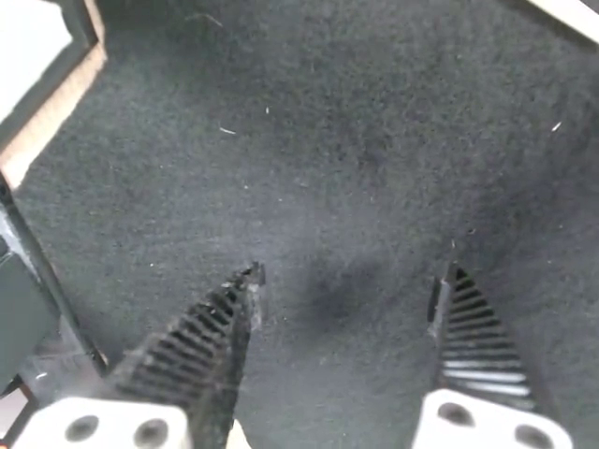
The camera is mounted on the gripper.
spatial distance the point at 142,271 to the point at 366,233 (m) ... 0.086
the point at 366,233 minus the point at 502,373 depth (m) ... 0.070
3D dist the point at 502,373 to the point at 558,366 (m) ... 0.130
